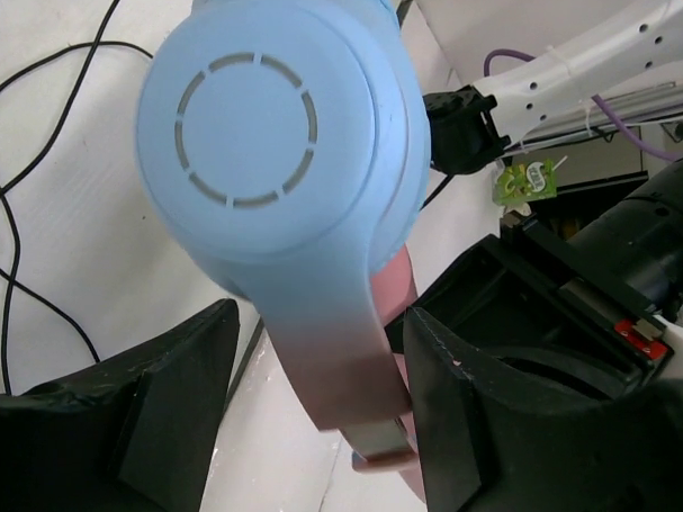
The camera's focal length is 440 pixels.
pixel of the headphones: column 280, row 158
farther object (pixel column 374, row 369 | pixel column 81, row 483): pixel column 374, row 369
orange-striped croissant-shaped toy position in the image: no orange-striped croissant-shaped toy visible
